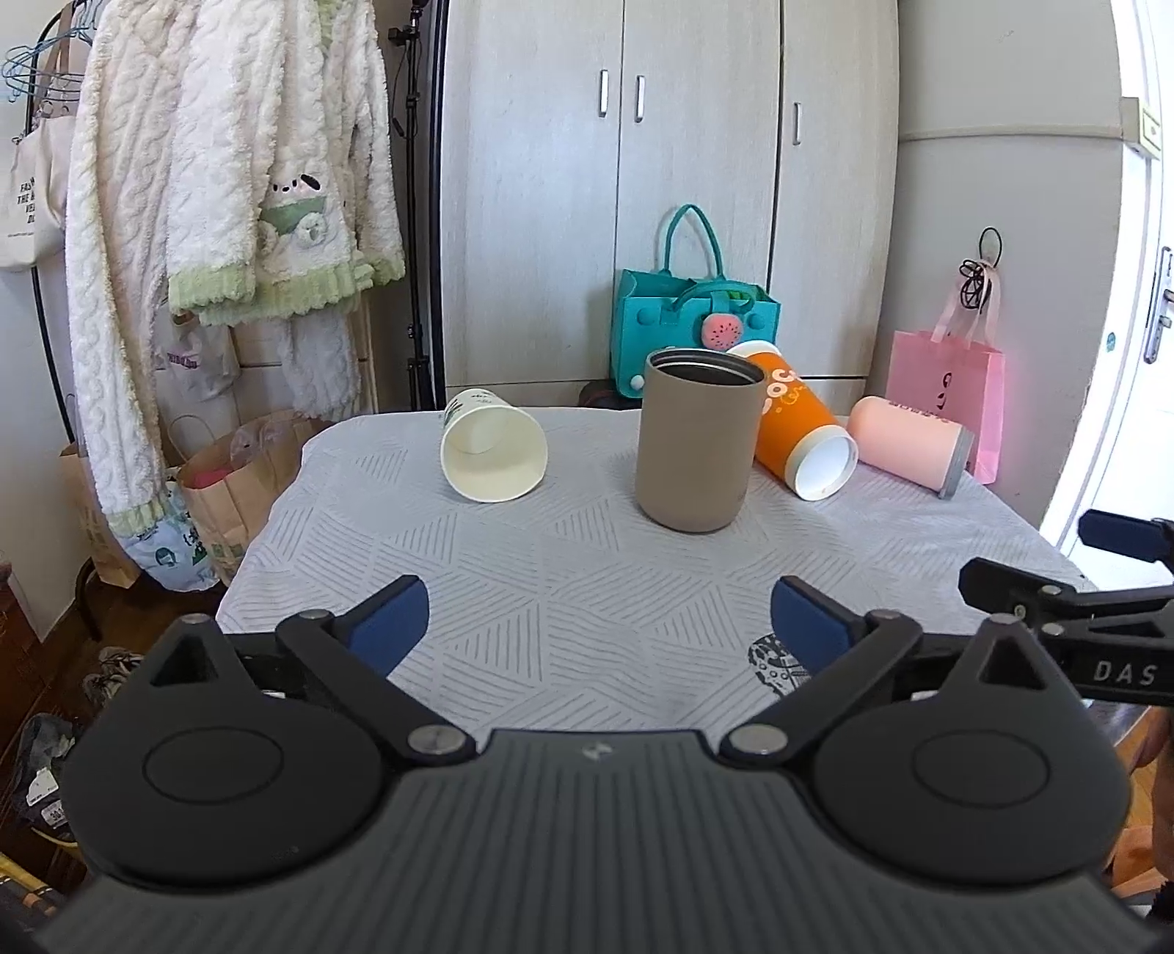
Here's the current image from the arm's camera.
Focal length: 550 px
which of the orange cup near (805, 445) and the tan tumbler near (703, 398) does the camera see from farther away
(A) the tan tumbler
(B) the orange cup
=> B
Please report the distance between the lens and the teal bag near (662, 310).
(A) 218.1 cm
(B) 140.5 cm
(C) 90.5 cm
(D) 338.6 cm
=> C
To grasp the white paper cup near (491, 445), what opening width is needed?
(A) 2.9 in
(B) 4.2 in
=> A
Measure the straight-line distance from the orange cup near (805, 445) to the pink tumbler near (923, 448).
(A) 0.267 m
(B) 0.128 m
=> B
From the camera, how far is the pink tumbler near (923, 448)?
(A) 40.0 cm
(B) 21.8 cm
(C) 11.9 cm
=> A
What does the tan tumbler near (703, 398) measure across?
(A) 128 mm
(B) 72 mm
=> B
